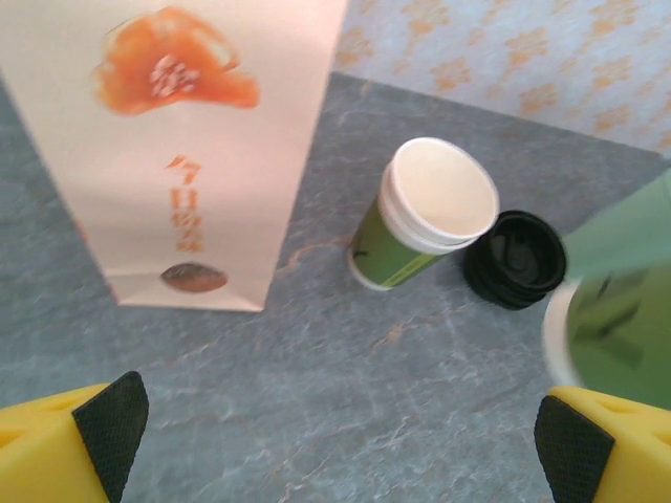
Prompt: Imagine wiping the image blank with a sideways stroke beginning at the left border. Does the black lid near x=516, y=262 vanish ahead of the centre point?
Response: no

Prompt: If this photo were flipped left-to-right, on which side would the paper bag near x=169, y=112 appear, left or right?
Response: right

